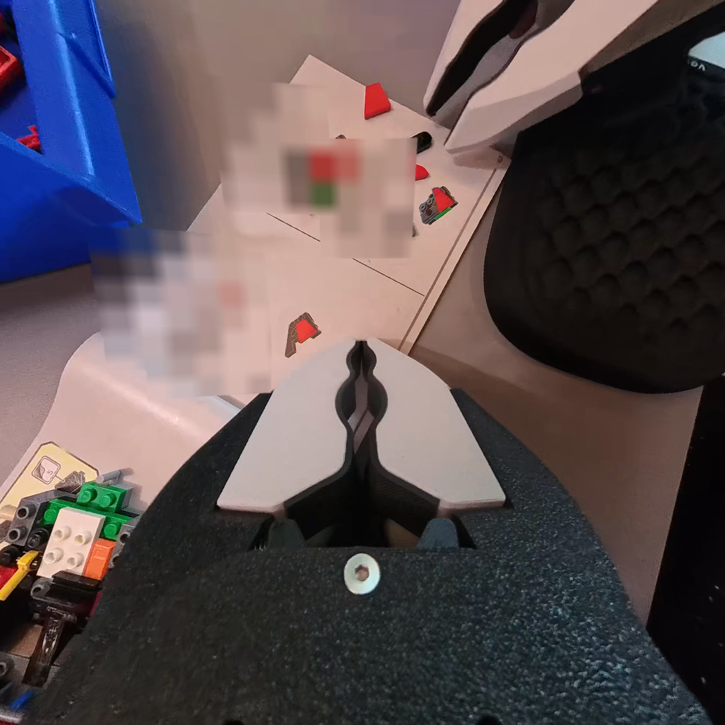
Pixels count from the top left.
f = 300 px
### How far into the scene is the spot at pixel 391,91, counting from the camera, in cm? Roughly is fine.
~17 cm

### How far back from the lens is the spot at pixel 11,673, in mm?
~114 mm

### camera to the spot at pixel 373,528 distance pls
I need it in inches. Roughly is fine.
~5 in

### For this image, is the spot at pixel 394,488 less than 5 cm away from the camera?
No

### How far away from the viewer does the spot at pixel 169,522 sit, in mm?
~62 mm

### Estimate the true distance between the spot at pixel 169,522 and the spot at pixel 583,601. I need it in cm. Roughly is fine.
~8 cm

